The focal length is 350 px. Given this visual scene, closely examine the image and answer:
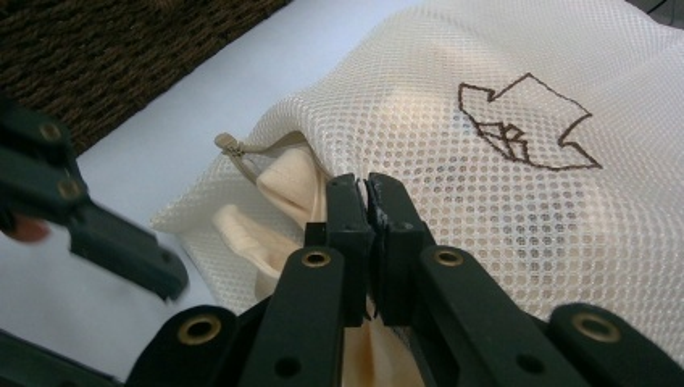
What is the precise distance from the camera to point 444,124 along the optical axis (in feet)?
0.540

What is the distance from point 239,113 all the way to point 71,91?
0.123 metres

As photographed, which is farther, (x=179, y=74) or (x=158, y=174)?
(x=179, y=74)

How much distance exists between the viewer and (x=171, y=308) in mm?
209

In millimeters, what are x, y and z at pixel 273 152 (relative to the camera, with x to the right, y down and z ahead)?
(-34, -20, 174)

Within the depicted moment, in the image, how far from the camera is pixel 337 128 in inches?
5.70

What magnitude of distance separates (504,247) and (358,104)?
0.086 m

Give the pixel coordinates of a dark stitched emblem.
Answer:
[523, 121]

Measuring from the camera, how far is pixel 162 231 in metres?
0.221

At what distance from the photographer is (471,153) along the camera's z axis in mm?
160

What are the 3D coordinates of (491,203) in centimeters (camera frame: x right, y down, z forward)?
(6.0, 0.4, 14.0)

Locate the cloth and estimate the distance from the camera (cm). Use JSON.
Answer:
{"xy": [278, 186], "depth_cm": 15.4}

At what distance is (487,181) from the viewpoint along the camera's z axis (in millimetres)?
149

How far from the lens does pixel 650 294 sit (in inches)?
5.10

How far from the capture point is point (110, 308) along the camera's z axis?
0.709 ft

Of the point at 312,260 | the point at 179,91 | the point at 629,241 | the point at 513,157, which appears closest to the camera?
the point at 312,260

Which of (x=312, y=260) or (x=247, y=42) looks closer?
(x=312, y=260)

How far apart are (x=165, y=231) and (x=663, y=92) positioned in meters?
0.328

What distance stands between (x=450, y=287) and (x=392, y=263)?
1.8cm
